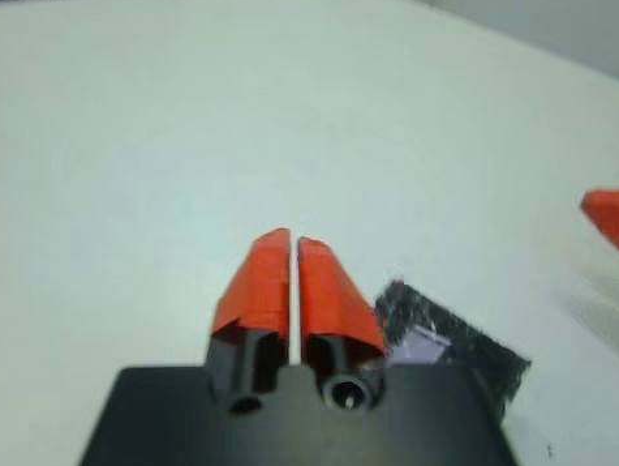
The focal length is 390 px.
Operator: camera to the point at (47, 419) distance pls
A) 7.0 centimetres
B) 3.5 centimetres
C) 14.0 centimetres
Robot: C)
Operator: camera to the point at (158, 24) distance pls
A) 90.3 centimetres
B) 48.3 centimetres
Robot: B)
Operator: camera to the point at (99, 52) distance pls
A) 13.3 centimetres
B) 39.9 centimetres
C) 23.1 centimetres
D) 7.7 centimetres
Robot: B)
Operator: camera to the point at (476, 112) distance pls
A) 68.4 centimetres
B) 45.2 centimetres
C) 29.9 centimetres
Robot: B)
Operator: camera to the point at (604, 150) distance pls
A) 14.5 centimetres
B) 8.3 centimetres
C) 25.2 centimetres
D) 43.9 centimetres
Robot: D)
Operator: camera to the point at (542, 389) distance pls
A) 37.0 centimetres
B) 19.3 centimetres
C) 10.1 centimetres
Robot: B)
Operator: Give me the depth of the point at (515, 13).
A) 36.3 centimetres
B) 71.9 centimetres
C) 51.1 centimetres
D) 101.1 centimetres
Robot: B)
